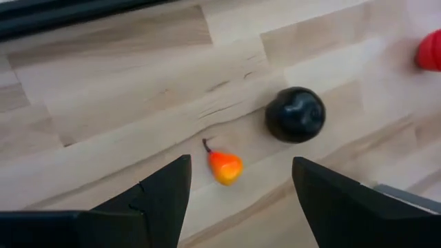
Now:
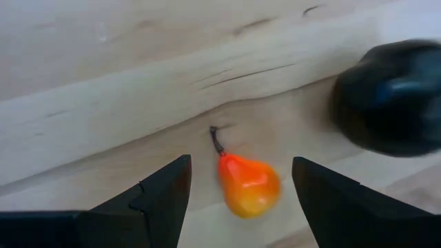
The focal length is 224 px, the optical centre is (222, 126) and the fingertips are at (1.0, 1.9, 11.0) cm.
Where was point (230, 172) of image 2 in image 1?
[215, 161]
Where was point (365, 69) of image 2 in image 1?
[275, 102]
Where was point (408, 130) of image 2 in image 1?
[299, 129]
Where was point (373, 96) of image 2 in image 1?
[279, 114]
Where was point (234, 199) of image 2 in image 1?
[218, 175]
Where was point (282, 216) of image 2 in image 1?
[250, 183]
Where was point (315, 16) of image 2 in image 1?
[251, 77]
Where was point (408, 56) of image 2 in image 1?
[292, 95]
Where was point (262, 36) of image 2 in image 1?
[224, 90]
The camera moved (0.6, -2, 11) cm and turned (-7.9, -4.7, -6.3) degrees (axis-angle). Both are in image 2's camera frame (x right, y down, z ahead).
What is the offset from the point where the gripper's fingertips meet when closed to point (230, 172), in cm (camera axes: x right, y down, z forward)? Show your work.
Match in image 1: (215, 161)
Lens distortion: small
Corrected for the turn = (215, 161) rotated by (7.9, 4.7, 6.3) degrees = (231, 130)
Shift in y = 130 - 172 = -42 px
Pixels from centre = 130 - 126 = 4 px
Depth = (focal length * move down - pixels from centre * move ahead) / shift = (224 * (-2) - 4 * 11) / (-42) = (-448 - 44) / (-42) = -492 / (-42) = 11.7 cm
Right of the camera = (x - centre x) * depth / focal length = (230 - 222) * 11.7 / 224 = 0.4 cm
Down from the camera = (y - centre y) * depth / focal length = (172 - 126) * 11.7 / 224 = 2.4 cm
Offset = (right, down, depth) - fingertips = (0.4, 2.4, 11.7) - (1.0, 1.9, 11.0) = (-0.6, 0.5, 0.7) cm
Between the fingers? maybe
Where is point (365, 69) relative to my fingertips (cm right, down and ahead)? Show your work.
Match in image 1: (275, 102)
Lens distortion: small
Corrected for the turn = (275, 102) rotated by (7.9, 4.7, 6.3) degrees = (301, 77)
Shift in x = 301 - 365 = -64 px
Pixels from centre = 301 - 222 = 79 px
Depth = (focal length * move right - pixels from centre * move ahead) / shift = (224 * 0.6 - 79 * 11) / (-64) = (134.4 - 869) / (-64) = -734.6 / (-64) = 11.5 cm
Right of the camera = (x - centre x) * depth / focal length = (365 - 222) * 11.5 / 224 = 7.3 cm
Down from the camera = (y - centre y) * depth / focal length = (69 - 126) * 11.5 / 224 = -2.9 cm
Offset = (right, down, depth) - fingertips = (7.3, -2.9, 11.5) - (1.0, 1.9, 11.0) = (6.3, -4.8, 0.5) cm
Between the fingers? no
